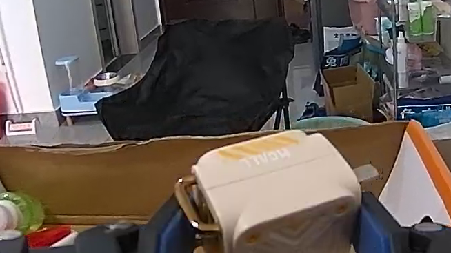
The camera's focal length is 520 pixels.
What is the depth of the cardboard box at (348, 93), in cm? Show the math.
Actual size: about 21.1 cm
Edge pixels: (325, 93), (374, 93)
Apparent size = 374 - 325 = 49 px
Depth = focal length * actual size / apparent size = 520 * 21.1 / 49 = 223.9 cm
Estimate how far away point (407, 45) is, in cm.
187.0
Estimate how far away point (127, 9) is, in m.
3.839
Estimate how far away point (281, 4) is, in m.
4.503
